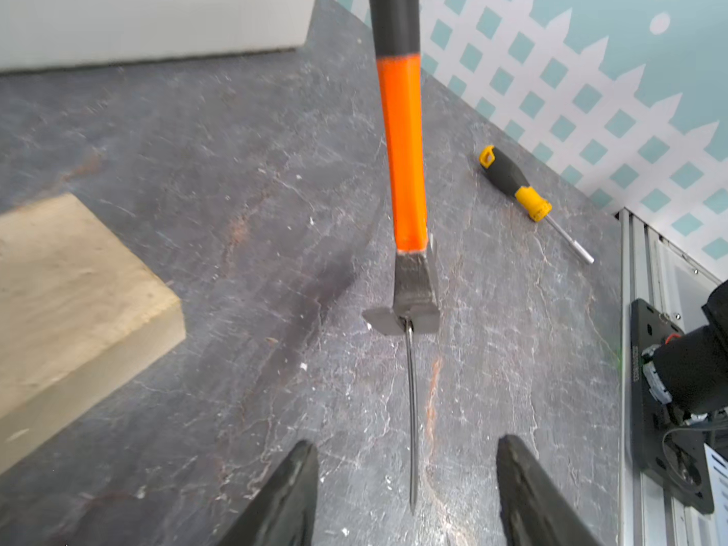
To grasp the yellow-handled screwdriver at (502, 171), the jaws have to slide right.
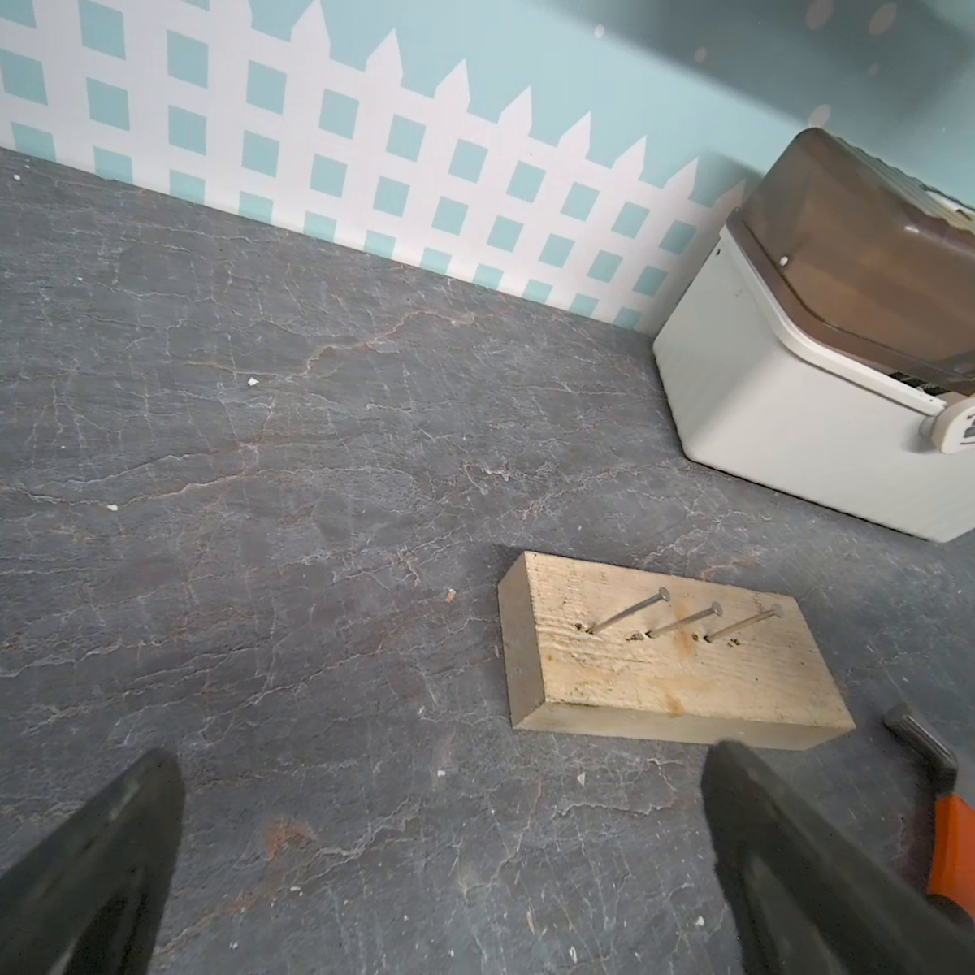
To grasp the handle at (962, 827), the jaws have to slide right.
